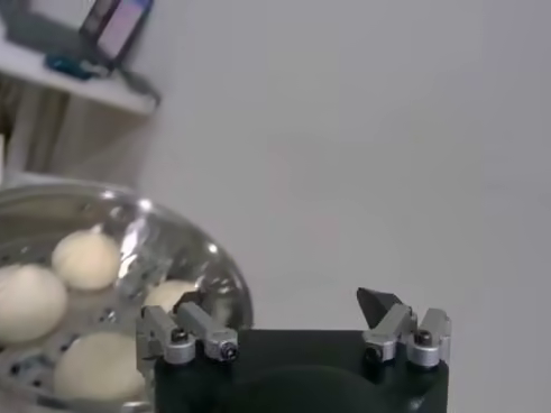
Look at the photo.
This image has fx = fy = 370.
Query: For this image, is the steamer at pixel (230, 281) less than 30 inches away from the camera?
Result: yes
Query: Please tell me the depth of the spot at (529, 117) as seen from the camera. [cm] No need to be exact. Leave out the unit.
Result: 39
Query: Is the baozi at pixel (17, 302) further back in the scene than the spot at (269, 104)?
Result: no
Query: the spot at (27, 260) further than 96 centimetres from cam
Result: no
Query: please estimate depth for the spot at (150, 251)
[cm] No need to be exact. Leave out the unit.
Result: 50
